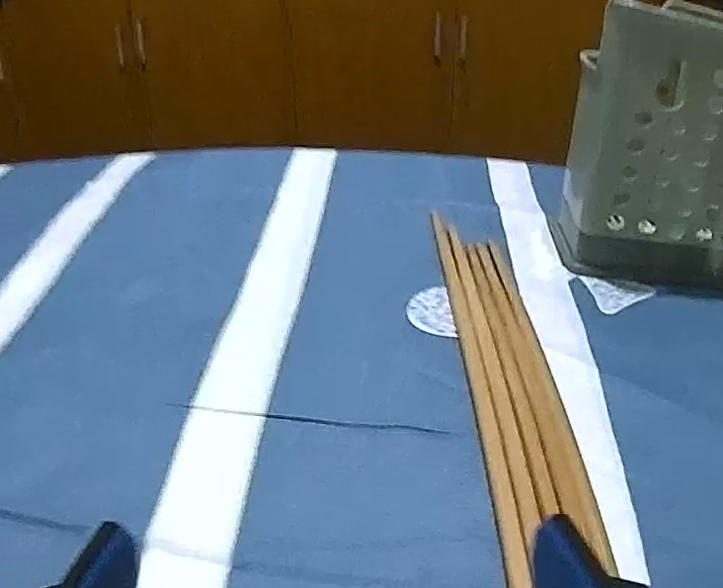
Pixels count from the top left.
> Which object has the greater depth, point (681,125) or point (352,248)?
Point (352,248), it's more distant.
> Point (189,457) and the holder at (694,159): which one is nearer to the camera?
Point (189,457), by the look of it.
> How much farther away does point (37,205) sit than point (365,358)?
Around 4.5 in deeper.
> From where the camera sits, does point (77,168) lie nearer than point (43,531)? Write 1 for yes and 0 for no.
0
